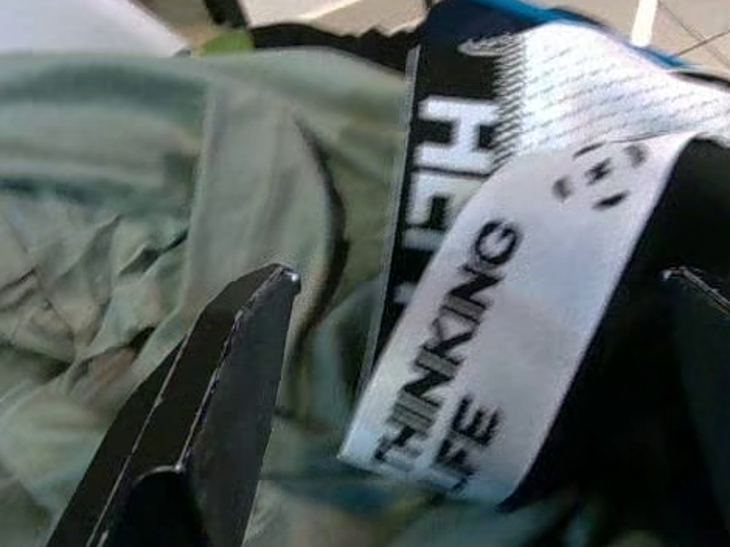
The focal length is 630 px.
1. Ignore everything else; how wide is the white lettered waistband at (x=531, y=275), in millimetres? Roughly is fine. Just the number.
34
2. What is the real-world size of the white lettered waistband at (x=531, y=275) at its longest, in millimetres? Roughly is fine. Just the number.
76
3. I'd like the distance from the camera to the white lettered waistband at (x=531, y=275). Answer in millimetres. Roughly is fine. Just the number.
120
